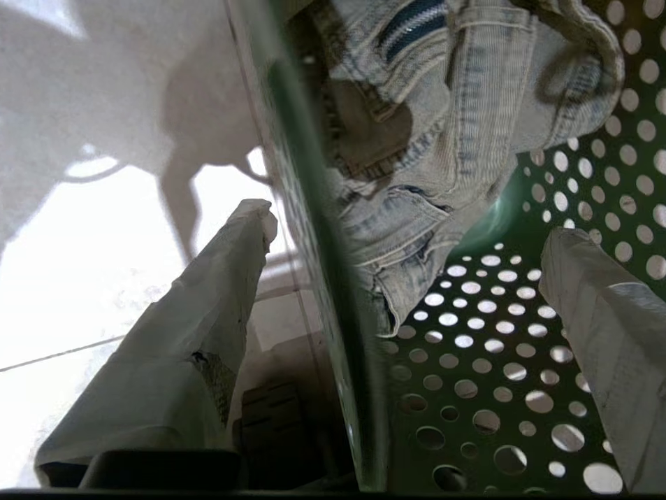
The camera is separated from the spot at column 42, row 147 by 386 millimetres.
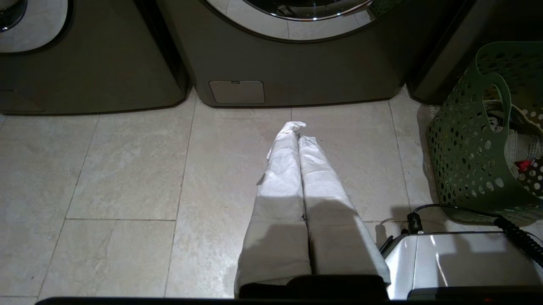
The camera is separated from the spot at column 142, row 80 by 792 millimetres.
